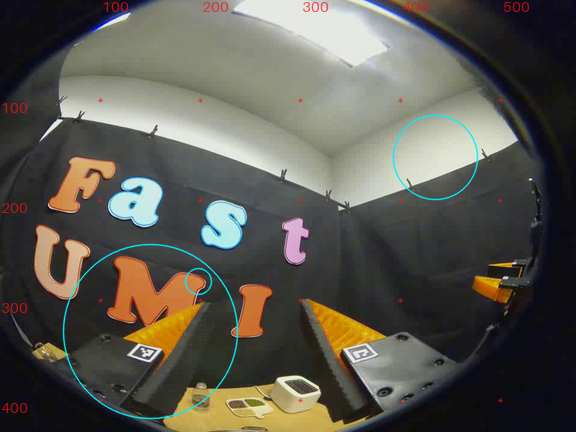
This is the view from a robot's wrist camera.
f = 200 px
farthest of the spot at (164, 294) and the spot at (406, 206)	The spot at (406, 206).
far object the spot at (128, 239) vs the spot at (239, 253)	The spot at (239, 253).
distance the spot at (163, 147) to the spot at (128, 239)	49.1 centimeters.
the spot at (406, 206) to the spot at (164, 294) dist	128.6 centimeters.
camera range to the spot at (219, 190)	75.2 centimeters.
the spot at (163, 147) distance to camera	67.5 centimeters.
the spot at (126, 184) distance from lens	53.2 centimeters.
